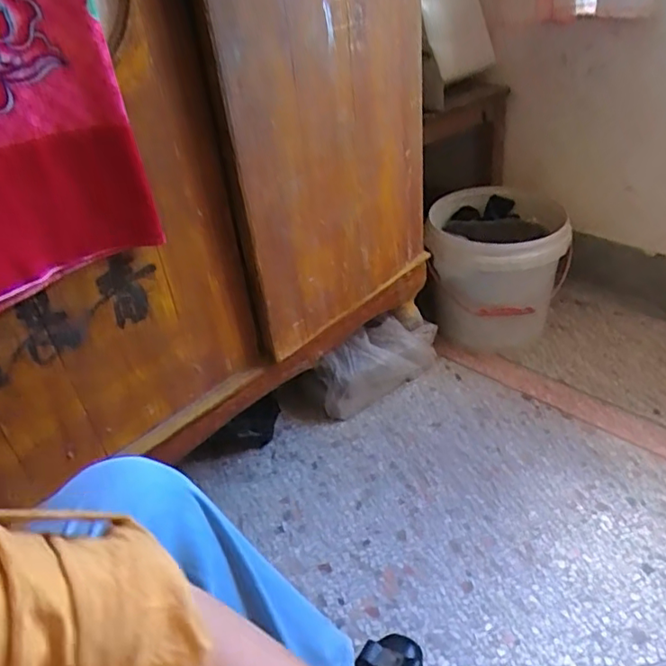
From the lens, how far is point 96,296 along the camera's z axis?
0.627 metres

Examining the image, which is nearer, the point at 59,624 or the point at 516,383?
the point at 59,624

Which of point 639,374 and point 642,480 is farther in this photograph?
point 639,374

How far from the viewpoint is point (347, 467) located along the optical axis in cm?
97.8

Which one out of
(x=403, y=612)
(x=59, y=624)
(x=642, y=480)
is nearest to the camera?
(x=59, y=624)

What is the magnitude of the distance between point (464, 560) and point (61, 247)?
652 millimetres

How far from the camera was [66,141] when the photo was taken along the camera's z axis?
1.767 feet

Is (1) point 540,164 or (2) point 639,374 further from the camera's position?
(1) point 540,164

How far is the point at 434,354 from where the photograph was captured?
1.156m

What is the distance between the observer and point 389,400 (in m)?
1.103

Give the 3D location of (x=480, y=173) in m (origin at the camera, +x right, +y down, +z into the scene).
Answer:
(0.328, -0.356, 1.298)

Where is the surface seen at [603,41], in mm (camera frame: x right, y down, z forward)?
(501, -539, 1080)

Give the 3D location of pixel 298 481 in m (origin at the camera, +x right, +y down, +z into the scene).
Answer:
(-0.057, 0.245, 0.959)

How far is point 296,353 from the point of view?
869 mm

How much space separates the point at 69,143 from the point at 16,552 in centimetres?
40.8

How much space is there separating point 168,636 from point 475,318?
950 mm

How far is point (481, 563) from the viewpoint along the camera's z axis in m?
0.812

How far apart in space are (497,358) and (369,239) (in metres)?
0.440

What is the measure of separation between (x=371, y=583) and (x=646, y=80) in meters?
1.005

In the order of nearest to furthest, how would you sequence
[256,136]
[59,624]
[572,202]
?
1. [59,624]
2. [256,136]
3. [572,202]

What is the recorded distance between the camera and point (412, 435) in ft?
3.349

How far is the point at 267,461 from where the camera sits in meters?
0.996

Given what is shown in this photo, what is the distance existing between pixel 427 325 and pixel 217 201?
546 millimetres
